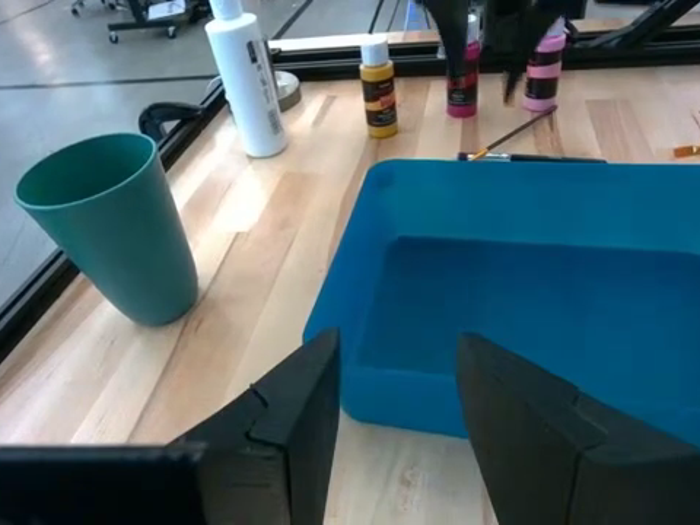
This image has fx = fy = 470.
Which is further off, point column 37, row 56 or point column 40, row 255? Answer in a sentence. Of the pair point column 37, row 56 and point column 40, row 255, the one farther out is point column 37, row 56.
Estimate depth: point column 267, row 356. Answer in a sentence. Relative to the camera, point column 267, row 356 sits at a depth of 322 mm.
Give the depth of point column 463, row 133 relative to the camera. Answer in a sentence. Along the camera's viewing axis, point column 463, row 133 is 501 mm out.
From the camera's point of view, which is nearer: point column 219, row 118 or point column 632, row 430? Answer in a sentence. The nearer to the camera, of point column 219, row 118 and point column 632, row 430, is point column 632, row 430.
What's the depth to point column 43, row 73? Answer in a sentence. Seen from the camera, point column 43, row 73 lies at a depth of 3556 mm.
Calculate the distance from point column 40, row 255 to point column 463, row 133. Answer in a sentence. Point column 463, row 133 lies at a distance from point column 40, row 255 of about 1997 mm.
